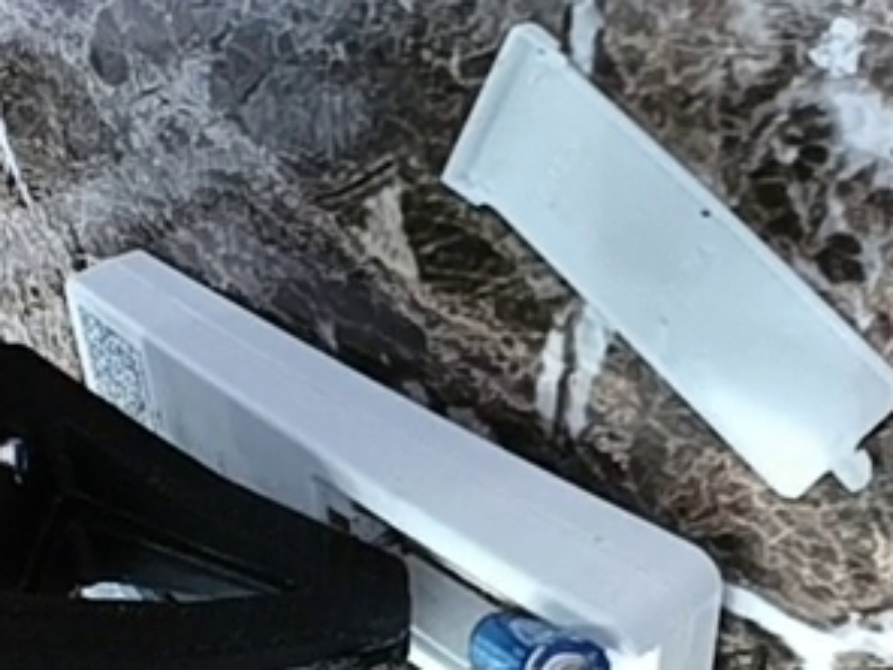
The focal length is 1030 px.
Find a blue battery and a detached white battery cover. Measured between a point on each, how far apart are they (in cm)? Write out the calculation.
Blue battery: at (547, 668), depth ≈ 11.8 cm
Detached white battery cover: at (734, 330), depth ≈ 11.7 cm
Offset across the image ≈ 4.7 cm
Depth offset = 11.8 − 11.7 = 0.1 cm
Total distance = √(offset across the image² + depth offset²) = √(4.7² + 0.1²) = 4.7 cm
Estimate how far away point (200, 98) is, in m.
0.177
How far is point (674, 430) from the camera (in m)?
0.130
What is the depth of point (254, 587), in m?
0.150
